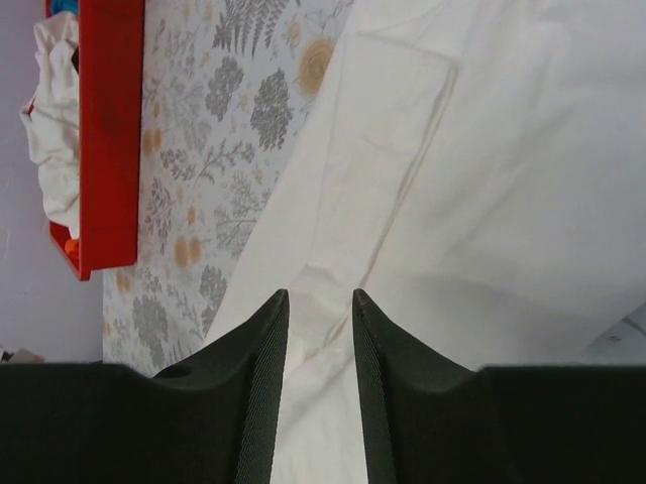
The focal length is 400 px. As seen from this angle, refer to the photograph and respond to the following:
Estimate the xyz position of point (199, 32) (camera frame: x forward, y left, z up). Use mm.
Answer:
(411, 130, 224)

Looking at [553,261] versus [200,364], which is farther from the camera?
[553,261]

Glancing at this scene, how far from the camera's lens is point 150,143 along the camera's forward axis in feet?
1.743

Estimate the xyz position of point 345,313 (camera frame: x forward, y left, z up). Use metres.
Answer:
(0.257, -0.014, -0.043)

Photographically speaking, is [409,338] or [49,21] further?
[49,21]

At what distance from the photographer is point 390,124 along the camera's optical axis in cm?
23.2

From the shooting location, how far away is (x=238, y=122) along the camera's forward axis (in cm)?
35.9

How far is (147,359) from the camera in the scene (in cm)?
58.6

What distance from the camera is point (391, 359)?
0.269ft

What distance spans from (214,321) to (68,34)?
19.22 inches

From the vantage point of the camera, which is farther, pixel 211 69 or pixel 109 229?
pixel 109 229

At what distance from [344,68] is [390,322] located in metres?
0.202

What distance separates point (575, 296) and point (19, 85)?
852mm

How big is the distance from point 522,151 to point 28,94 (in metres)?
0.810

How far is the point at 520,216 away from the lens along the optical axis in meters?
0.179

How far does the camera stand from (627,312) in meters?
0.148

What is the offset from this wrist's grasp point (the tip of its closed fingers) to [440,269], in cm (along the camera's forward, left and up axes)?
(5.7, -6.2, 0.7)

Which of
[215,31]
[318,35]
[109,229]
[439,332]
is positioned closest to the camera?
[439,332]

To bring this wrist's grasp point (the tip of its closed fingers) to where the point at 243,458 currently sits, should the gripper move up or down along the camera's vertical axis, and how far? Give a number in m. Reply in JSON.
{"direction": "down", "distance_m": 0.019}

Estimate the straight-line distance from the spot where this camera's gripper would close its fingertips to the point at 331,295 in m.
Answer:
0.120

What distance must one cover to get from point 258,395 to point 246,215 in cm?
28.5

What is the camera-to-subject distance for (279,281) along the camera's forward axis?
31.3 cm

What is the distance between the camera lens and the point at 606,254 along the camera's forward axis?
15.5cm

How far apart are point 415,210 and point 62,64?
57.2 centimetres

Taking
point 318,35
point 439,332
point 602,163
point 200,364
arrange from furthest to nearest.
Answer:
1. point 318,35
2. point 439,332
3. point 602,163
4. point 200,364

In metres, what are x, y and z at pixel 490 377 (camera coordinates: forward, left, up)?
(0.033, -0.014, -0.011)

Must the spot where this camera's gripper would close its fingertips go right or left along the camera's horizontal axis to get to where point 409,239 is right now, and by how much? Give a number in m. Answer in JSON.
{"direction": "right", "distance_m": 0.049}
